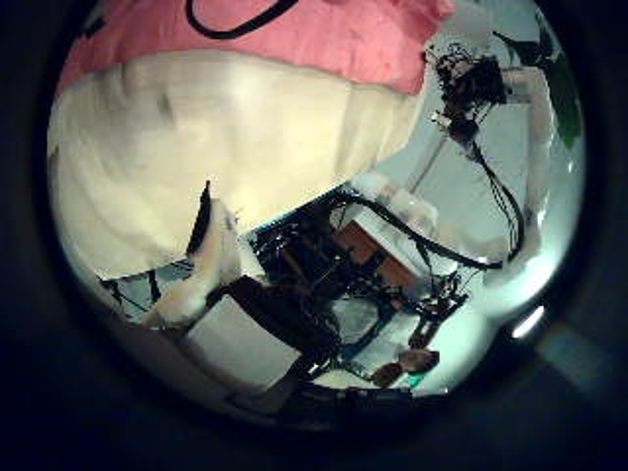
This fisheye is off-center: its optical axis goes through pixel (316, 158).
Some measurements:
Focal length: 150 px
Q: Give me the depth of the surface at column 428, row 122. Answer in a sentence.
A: Along the camera's viewing axis, the surface at column 428, row 122 is 885 mm out.
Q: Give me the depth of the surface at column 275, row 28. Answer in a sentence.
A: Along the camera's viewing axis, the surface at column 275, row 28 is 101 mm out.
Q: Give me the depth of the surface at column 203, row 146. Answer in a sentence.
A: Along the camera's viewing axis, the surface at column 203, row 146 is 127 mm out.
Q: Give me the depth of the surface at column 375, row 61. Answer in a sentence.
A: Along the camera's viewing axis, the surface at column 375, row 61 is 189 mm out.
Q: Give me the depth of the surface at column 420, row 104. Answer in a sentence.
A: Along the camera's viewing axis, the surface at column 420, row 104 is 539 mm out.
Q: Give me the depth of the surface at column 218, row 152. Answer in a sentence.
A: Along the camera's viewing axis, the surface at column 218, row 152 is 142 mm out.
